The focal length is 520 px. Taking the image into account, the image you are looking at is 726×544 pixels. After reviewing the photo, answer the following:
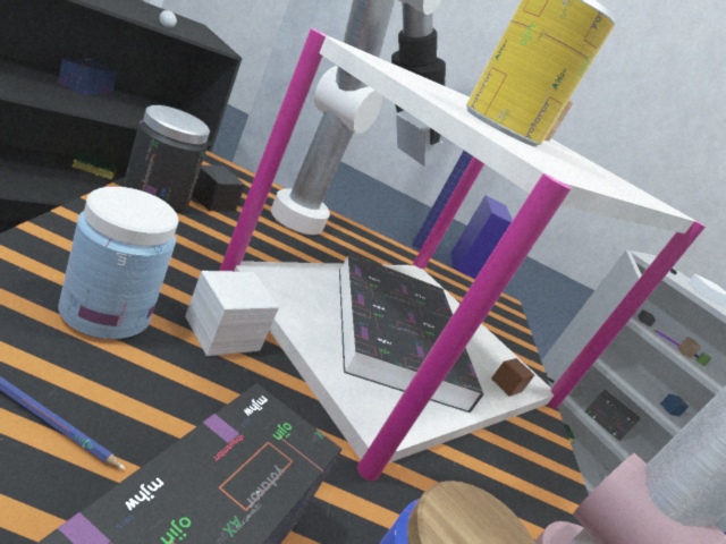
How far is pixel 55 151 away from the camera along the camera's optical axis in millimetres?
1598

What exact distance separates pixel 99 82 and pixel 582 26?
1.41 meters

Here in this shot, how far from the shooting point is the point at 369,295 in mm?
585

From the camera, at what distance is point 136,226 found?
374 mm

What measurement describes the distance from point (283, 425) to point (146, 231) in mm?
173

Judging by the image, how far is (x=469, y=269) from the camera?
2.92 metres

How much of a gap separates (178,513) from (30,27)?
5.214ft

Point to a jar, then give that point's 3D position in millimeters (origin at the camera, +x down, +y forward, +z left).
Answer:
(167,155), at (-132, 588, 222)

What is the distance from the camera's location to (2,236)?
468mm

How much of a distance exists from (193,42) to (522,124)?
116.2 cm

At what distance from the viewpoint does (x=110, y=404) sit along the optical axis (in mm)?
369

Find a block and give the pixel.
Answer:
(513, 376)

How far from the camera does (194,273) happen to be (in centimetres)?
55.0

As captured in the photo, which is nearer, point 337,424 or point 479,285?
point 479,285

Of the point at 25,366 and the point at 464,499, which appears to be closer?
the point at 464,499

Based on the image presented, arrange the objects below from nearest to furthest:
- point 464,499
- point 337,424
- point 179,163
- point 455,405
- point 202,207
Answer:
point 464,499 < point 337,424 < point 455,405 < point 179,163 < point 202,207

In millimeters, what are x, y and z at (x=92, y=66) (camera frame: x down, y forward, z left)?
(-562, 1417, 738)

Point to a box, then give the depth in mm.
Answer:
(416, 139), 957 mm

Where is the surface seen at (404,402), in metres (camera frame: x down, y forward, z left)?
(0.097, 0.383, -0.031)

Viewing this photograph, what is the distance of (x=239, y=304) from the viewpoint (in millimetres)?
444
